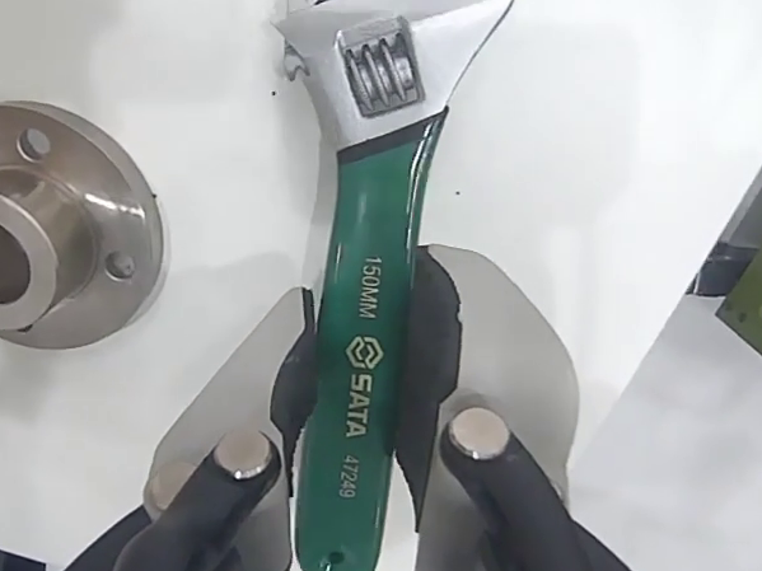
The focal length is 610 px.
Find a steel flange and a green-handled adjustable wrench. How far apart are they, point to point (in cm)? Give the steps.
Steel flange: at (32, 238), depth: about 11.9 cm
Green-handled adjustable wrench: at (394, 60), depth: about 11.0 cm
Gap across the image: about 7.7 cm
Depth gap = 11.9 - 11.0 = 0.9 cm
Distance = sqrt(gap across the image^2 + depth gap^2) = sqrt(7.7^2 + 0.9^2) = 7.8 cm
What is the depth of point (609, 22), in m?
0.117
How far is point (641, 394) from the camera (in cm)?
87.8
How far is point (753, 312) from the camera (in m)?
0.654
